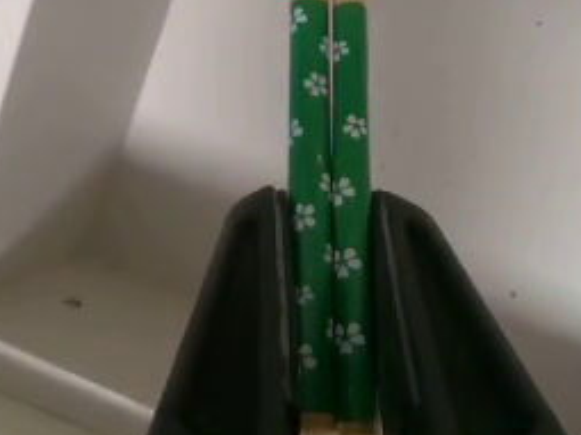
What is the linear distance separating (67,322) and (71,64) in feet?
0.36

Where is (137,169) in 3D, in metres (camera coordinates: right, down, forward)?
(-0.084, -0.026, 0.406)

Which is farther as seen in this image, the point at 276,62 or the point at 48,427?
the point at 276,62

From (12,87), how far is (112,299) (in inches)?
4.66

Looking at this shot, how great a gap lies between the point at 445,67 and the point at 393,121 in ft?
0.12

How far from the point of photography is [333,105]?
150 millimetres

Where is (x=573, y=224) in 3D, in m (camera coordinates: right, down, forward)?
(0.142, 0.004, 0.378)

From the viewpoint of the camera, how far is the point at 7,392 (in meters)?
0.27

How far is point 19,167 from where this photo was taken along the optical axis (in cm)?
30.6

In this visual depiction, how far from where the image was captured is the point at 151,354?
315mm

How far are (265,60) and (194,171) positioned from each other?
7.0 cm

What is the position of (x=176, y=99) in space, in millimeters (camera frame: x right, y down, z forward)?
(-62, -63, 400)

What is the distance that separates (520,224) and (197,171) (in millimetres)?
171

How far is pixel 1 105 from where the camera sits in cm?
27.8

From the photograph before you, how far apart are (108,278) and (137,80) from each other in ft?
0.34

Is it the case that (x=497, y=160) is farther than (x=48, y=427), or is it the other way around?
(x=497, y=160)

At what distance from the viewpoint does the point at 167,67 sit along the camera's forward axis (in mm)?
399

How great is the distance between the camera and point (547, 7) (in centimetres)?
36.4

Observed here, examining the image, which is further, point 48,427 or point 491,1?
point 491,1

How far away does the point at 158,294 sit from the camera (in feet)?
1.27

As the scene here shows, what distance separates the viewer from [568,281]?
38.1 cm
